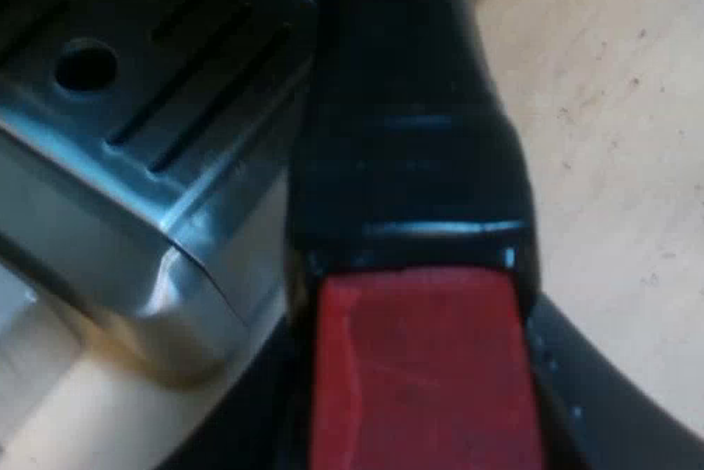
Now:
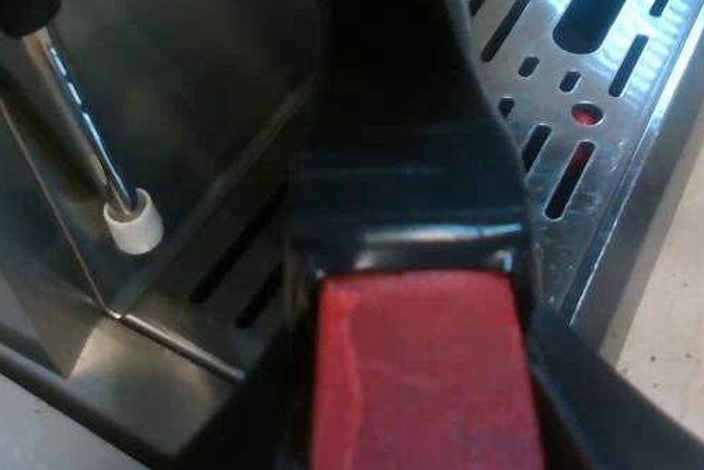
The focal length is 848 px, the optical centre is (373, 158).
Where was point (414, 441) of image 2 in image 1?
moved
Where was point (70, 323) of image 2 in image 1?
out of view
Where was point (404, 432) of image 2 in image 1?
moved
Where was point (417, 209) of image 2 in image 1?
moved
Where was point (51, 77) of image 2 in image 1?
out of view
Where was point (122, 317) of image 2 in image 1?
out of view
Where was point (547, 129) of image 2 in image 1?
out of view
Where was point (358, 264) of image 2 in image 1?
moved
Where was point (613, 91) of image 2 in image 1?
out of view
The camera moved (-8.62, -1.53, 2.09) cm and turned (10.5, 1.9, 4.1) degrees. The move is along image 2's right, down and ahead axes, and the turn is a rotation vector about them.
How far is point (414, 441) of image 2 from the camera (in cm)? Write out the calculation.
Match in image 1: it moved, so can't triangulate
Depth ≈ 7.3 cm
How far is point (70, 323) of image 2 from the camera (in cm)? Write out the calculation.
Match in image 1: out of view, so can't triangulate
Depth ≈ 23.3 cm
